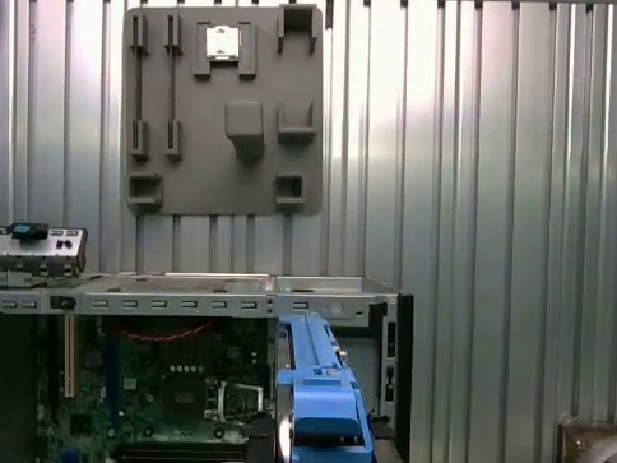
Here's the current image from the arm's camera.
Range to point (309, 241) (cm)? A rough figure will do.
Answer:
54 cm
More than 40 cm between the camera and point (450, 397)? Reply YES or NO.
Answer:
YES
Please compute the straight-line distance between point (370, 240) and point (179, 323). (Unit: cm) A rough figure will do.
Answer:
22 cm
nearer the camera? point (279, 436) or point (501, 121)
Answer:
Point (279, 436)
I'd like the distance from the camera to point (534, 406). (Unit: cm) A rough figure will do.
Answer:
56 cm
